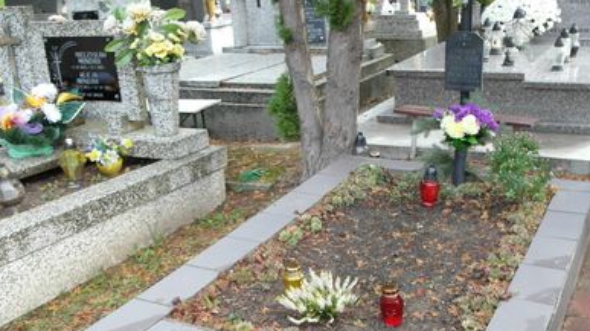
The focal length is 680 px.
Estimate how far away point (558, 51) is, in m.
5.136
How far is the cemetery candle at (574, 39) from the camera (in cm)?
568.8
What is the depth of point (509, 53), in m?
5.166
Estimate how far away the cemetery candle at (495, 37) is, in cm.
573.0
